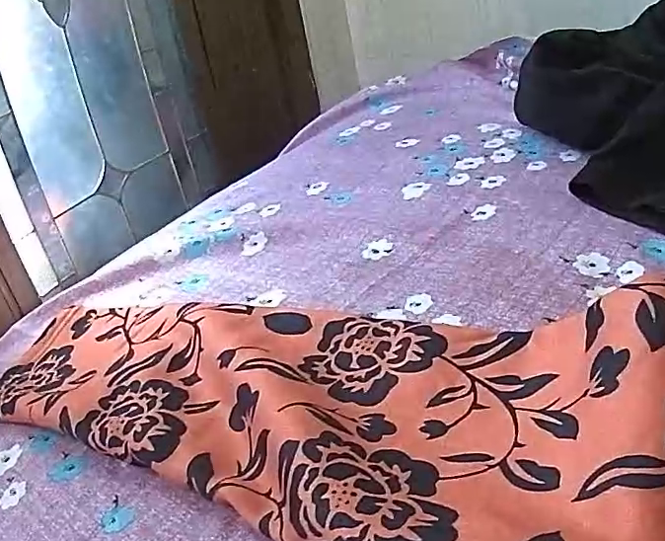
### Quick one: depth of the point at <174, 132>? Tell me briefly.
Roughly 927 mm from the viewpoint.

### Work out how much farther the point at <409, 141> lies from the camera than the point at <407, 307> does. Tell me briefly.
That's about 226 mm.

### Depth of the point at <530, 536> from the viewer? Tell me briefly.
Maybe 161 mm.

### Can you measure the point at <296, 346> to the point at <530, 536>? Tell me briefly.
I'd say 180 mm.

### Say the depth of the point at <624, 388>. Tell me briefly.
Close to 198 mm.

